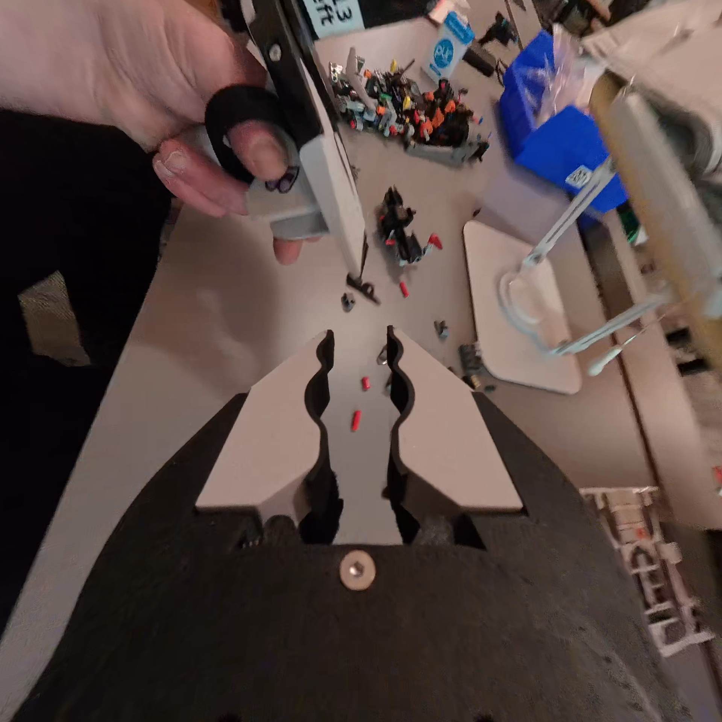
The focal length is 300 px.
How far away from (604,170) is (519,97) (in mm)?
358

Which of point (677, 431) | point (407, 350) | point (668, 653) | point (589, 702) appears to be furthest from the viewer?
point (677, 431)

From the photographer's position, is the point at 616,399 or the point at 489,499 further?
the point at 616,399

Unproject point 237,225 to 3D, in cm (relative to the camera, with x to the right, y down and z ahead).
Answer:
(-10.7, -11.8, 26.4)

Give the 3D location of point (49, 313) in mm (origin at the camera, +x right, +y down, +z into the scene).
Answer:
(-833, -127, 811)

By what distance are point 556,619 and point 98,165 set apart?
447 millimetres

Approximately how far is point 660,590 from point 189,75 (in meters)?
0.59

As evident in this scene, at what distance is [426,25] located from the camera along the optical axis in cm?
59.6

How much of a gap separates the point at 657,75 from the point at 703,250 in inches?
6.76

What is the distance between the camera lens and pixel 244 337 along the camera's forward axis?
232mm

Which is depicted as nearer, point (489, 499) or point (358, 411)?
point (489, 499)

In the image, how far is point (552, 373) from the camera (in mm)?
369

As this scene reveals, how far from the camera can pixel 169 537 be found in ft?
0.19

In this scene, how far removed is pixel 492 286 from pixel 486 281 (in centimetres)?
1.1

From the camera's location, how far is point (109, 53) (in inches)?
6.15

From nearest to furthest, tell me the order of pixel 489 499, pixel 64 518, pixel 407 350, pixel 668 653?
pixel 489 499, pixel 407 350, pixel 64 518, pixel 668 653

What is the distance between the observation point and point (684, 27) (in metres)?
0.27

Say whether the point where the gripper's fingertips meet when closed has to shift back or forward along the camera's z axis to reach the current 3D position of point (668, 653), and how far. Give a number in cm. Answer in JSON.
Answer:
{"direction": "forward", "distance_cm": 14.4}

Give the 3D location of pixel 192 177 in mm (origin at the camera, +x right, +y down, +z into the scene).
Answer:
(-98, -107, 177)

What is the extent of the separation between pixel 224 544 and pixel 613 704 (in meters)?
0.06

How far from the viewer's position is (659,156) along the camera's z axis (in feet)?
0.76

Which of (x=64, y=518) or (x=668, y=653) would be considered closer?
(x=64, y=518)

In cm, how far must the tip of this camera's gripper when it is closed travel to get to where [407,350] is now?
4.3

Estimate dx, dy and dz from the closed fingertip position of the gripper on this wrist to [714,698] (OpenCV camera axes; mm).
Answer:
(352, 351, 149)

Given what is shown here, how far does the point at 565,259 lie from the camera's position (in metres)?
0.49

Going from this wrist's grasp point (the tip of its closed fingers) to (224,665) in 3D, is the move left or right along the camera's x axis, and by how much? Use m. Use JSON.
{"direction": "left", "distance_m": 0.019}

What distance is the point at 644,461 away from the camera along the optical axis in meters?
0.39
